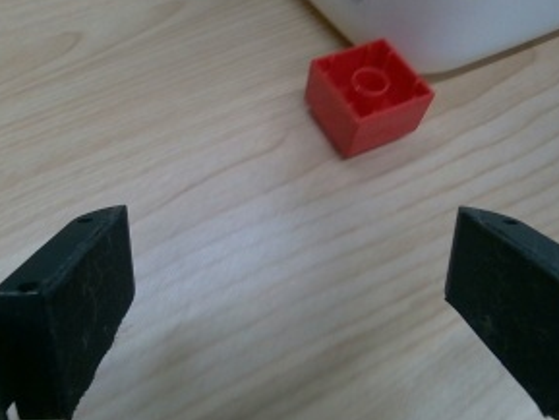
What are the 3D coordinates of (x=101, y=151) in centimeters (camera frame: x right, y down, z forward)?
(-6.5, -2.1, 14.8)

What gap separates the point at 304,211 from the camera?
0.144m

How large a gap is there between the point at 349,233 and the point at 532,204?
0.068m

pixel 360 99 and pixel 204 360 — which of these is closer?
pixel 204 360

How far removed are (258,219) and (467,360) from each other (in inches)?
2.95

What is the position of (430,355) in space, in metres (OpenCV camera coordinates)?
(0.043, 0.042, 0.124)

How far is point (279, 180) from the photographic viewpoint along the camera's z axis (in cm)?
14.9

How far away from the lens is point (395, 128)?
153 millimetres

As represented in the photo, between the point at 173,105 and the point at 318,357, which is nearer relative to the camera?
the point at 318,357

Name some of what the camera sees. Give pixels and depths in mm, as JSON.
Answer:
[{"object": "red brick", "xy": [366, 95], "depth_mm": 144}]

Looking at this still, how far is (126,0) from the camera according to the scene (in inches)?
7.55

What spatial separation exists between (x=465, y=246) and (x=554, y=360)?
2.7 centimetres

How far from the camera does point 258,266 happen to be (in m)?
0.133

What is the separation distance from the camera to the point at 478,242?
81 millimetres

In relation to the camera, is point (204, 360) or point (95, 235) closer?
point (95, 235)

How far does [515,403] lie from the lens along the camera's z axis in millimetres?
120

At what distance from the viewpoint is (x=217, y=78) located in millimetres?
171
